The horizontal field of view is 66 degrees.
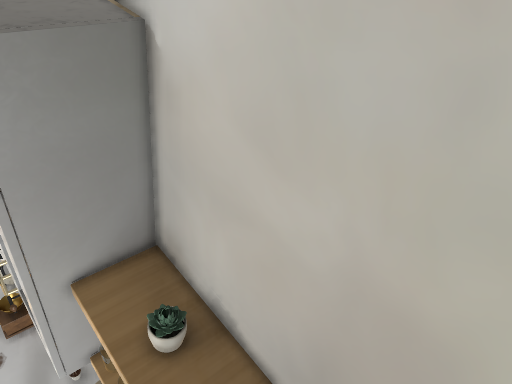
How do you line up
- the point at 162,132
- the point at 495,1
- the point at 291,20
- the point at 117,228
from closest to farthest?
the point at 495,1, the point at 291,20, the point at 162,132, the point at 117,228

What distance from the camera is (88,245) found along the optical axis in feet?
3.096

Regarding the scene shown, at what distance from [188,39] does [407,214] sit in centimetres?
44.6

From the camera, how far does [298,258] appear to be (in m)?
0.621

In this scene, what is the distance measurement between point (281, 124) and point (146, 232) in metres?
0.636

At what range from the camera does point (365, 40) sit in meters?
0.406

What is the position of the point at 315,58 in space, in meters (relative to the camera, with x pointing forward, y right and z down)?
(0.463, 0.070, -0.157)

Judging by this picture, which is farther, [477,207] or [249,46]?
[249,46]

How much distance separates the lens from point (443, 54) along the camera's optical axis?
0.353 meters

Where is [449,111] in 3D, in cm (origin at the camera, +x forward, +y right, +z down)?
(36.6, 18.0, -7.5)

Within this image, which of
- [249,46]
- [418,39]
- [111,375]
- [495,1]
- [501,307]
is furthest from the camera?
[111,375]

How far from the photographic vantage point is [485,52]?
0.327 m

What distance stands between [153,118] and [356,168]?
1.725 feet

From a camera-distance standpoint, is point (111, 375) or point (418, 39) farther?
point (111, 375)

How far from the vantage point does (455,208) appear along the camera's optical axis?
393 mm

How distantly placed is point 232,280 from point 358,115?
1.622ft

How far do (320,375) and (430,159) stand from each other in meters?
0.462

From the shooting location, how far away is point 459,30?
1.104 feet

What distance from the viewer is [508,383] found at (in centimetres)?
41.4

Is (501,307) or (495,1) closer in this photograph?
(495,1)

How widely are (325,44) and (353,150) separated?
125mm

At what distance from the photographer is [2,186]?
0.727 m

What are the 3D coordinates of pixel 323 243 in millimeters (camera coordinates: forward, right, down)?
(564, 97, 74)
